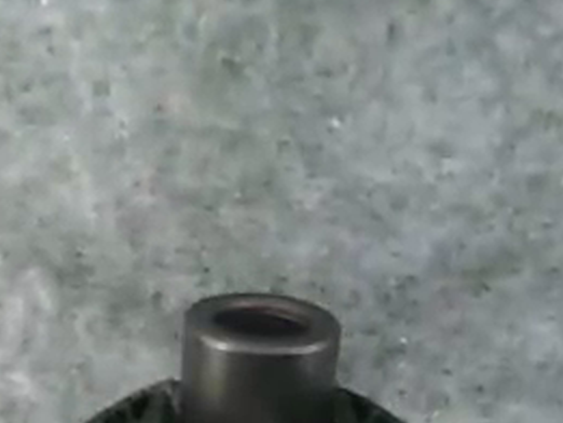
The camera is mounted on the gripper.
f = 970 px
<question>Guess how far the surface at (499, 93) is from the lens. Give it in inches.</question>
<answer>4.9</answer>
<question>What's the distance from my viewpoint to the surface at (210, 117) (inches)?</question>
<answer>5.0</answer>
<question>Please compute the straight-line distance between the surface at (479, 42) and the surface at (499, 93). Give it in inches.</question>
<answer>0.3</answer>
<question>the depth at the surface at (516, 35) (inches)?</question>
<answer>4.8</answer>
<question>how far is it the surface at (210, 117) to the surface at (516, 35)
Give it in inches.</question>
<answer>1.6</answer>
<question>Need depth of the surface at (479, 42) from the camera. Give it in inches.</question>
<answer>4.9</answer>
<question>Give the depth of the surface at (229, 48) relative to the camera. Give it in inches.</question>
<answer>5.0</answer>
